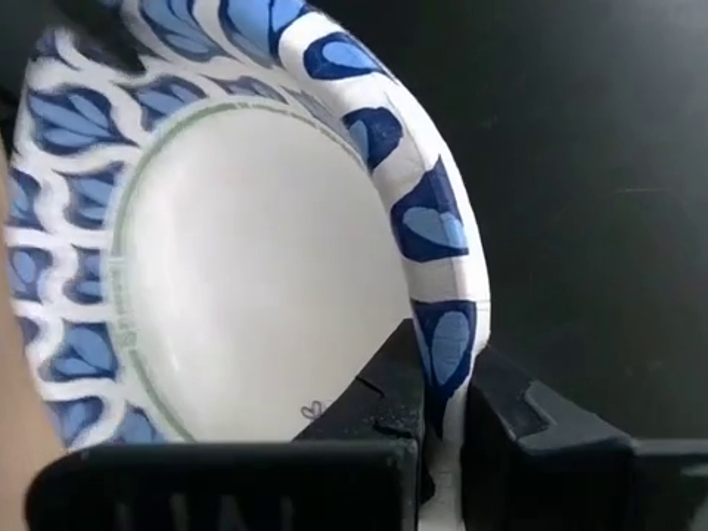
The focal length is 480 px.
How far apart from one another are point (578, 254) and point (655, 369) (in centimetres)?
9.2

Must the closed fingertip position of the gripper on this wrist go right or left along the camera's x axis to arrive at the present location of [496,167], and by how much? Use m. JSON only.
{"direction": "right", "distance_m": 0.079}

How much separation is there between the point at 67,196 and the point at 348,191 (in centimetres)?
10.0

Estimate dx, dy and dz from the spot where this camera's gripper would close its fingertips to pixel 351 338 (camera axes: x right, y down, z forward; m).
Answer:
(-0.021, 0.004, 0.041)

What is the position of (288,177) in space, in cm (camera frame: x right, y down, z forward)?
(-2.0, -2.7, 15.0)

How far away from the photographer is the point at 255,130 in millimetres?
149

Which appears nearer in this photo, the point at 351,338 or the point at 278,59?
the point at 278,59

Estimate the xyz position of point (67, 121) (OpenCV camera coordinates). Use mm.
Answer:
(-91, -46, 160)

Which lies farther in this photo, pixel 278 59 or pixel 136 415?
pixel 136 415

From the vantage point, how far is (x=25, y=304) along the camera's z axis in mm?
175

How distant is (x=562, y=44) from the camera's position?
0.34 meters

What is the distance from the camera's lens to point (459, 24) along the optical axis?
1.129ft

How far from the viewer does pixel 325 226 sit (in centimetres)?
14.8

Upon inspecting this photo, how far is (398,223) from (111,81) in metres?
0.12

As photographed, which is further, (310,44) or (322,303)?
(322,303)

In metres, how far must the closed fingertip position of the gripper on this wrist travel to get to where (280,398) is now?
0.08

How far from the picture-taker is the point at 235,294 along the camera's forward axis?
16.9cm

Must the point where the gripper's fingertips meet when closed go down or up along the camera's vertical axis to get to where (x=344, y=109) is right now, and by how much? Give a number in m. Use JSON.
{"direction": "up", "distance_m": 0.047}

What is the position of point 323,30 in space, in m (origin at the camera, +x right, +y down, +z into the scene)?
(-0.006, -0.045, 0.092)

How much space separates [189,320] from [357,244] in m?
0.07

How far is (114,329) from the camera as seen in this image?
178mm

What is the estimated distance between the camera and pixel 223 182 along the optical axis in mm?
161

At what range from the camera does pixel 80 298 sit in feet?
0.58

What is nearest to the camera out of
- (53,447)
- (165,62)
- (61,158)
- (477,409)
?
(477,409)

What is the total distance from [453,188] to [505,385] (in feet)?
0.11

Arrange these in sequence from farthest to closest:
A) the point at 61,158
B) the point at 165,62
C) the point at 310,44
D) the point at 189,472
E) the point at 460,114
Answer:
the point at 460,114 > the point at 61,158 > the point at 165,62 > the point at 310,44 > the point at 189,472

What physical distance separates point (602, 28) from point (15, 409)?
45.0 cm
